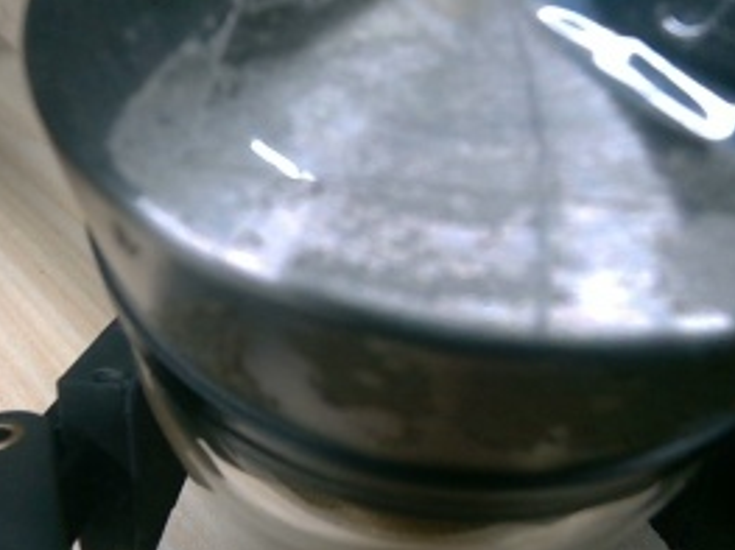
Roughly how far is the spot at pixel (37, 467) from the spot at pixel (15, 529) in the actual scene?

0.3 inches.

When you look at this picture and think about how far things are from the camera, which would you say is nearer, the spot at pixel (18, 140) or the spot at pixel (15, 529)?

The spot at pixel (15, 529).

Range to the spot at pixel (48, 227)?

5.8 inches.

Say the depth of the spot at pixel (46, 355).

5.0 inches.

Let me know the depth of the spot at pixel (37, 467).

2.3 inches.

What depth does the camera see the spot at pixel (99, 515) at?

2.7 inches.

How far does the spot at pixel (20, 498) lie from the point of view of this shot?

2.1 inches.

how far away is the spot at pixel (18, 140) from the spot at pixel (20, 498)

5.6 inches.

